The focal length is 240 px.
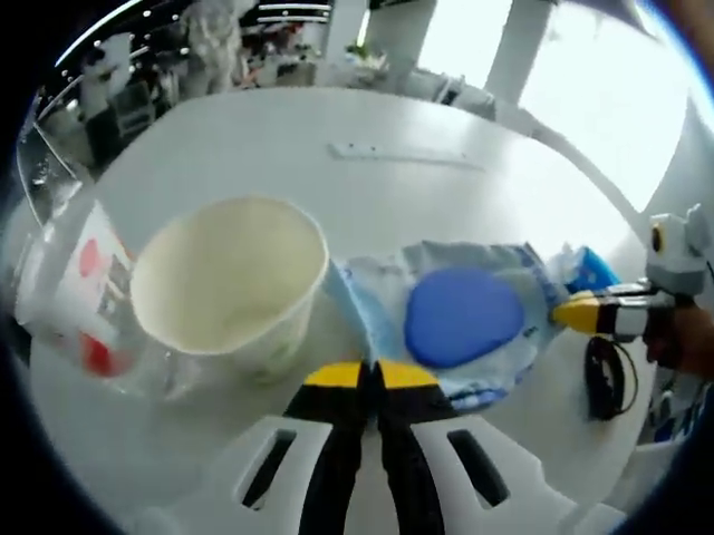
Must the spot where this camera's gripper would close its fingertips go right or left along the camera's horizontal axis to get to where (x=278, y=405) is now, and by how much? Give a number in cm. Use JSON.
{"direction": "left", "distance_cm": 4.8}

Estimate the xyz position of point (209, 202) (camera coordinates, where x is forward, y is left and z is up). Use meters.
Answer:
(0.202, 0.164, 0.063)

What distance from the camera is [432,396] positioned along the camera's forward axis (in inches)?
2.93

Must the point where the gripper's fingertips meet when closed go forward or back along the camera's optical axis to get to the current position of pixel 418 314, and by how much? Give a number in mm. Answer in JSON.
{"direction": "forward", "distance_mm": 25}

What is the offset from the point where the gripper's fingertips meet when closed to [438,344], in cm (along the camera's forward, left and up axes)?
(1.4, -4.8, -0.1)

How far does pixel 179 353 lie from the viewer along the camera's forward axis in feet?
0.349

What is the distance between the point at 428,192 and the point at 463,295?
16.6 centimetres

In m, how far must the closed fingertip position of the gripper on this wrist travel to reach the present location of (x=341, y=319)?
0.032

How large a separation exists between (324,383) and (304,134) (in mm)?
371

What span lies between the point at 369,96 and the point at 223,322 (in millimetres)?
782

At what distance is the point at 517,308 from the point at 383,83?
5.984ft

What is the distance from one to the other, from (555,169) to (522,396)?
978 millimetres

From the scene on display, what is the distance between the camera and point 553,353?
0.162 meters

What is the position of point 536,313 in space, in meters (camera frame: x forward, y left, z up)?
(0.164, -0.148, -0.044)

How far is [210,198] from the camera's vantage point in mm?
205

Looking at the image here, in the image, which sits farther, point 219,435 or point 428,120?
point 428,120

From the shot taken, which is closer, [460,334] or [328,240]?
[460,334]

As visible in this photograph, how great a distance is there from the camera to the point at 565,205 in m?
0.425

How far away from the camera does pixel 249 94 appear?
51.9 cm

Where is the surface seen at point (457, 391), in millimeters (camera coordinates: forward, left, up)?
(122, -56, -79)

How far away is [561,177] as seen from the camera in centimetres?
63.4

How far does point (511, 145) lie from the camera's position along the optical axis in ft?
2.182

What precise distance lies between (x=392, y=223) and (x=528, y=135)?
62.09 inches

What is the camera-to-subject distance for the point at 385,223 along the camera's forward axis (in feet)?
0.747

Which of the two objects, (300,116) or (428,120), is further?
(428,120)

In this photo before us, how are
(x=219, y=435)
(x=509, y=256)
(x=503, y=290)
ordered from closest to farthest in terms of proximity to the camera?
1. (x=219, y=435)
2. (x=503, y=290)
3. (x=509, y=256)

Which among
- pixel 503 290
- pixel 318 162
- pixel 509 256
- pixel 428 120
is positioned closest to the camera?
pixel 503 290
